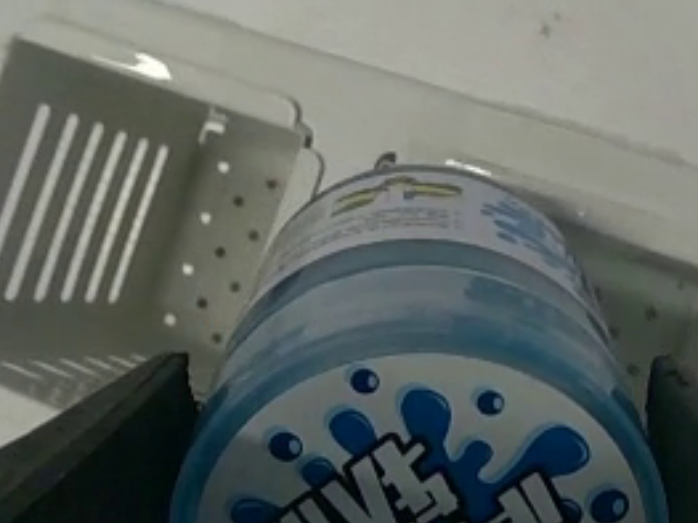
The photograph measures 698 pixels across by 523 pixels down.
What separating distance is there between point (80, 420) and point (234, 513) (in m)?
0.022

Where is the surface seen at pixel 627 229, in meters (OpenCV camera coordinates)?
(0.055, -0.006, 0.202)

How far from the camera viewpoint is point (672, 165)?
0.202 metres

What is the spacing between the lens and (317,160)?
0.220 m

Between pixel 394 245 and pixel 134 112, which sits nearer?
pixel 394 245

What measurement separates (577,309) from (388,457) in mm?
33

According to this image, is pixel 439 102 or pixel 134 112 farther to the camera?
pixel 134 112

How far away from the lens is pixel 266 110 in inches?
8.84

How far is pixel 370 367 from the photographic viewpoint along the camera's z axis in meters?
0.118

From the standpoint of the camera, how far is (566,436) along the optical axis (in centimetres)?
11.9

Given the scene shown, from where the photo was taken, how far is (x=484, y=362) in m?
0.116

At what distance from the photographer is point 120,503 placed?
0.119 metres

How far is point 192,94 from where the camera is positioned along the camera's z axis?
0.754 feet

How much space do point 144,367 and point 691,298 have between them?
0.114 m

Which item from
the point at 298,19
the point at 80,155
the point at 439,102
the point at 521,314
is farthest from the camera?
the point at 298,19

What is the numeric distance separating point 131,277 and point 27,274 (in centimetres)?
5.2

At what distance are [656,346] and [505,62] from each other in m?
0.159

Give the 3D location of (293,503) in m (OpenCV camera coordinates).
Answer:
(-0.006, 0.029, 0.125)

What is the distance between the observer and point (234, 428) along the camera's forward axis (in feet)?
0.402

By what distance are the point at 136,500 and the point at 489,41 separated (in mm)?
250

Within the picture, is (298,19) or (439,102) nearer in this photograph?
(439,102)

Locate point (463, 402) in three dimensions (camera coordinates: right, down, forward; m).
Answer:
(0.013, 0.016, 0.118)

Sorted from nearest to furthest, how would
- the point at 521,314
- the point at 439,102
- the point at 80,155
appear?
the point at 521,314 → the point at 439,102 → the point at 80,155
